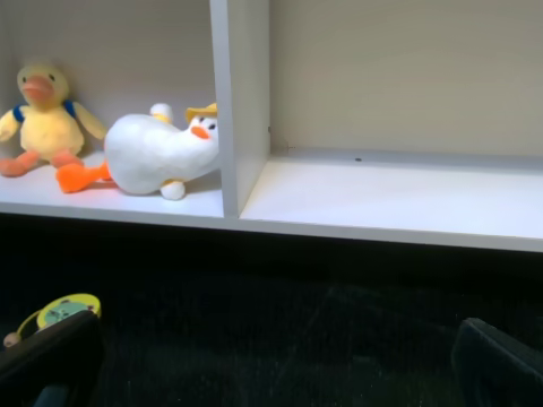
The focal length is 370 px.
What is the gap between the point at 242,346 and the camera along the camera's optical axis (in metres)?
0.309

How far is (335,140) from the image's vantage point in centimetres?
48.0

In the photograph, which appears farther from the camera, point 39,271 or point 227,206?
point 39,271

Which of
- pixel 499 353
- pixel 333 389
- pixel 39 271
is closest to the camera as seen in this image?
pixel 499 353

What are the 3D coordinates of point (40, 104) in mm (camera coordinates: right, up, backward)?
(-260, 111, -420)

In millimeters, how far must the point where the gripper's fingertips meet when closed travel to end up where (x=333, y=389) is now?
207

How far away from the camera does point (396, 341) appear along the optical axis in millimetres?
310

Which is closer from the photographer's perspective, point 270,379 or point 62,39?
point 270,379

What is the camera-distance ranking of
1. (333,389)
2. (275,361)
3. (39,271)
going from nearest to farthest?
(333,389)
(275,361)
(39,271)

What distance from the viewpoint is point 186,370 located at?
11.37 inches

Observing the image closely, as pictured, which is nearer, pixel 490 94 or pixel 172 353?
pixel 172 353

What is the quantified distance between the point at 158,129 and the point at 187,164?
41mm

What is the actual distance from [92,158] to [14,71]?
14.3 cm

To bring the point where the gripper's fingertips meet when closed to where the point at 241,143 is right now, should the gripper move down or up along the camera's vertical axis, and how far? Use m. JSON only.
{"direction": "up", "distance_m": 0.084}

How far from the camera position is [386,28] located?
415mm

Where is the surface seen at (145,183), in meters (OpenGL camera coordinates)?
(-0.119, 0.019, -0.352)

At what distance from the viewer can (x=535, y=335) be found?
312mm

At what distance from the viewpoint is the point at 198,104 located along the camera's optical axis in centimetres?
45.7

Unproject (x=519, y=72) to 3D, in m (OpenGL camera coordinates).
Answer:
(0.284, 0.149, -0.416)

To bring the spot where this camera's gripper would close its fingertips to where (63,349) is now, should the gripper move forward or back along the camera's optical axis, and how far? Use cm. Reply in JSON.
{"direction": "back", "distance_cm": 1.9}

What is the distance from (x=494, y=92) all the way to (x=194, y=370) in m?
0.438

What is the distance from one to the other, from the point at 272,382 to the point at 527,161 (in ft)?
1.312

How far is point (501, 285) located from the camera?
0.370m

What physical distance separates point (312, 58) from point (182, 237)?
27.0 centimetres

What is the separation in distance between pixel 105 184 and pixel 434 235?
32.0 centimetres

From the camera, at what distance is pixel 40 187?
38.5cm

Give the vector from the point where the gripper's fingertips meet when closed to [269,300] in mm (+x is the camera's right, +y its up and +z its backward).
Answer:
(-4, -63, -261)
